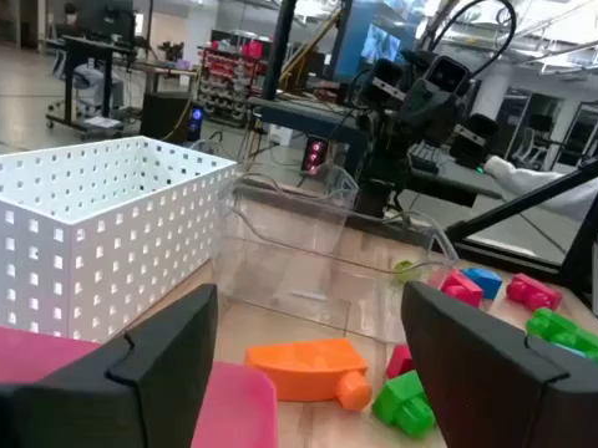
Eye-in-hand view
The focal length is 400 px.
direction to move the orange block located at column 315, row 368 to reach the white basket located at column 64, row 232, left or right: left
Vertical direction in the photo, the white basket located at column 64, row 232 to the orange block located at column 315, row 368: down.
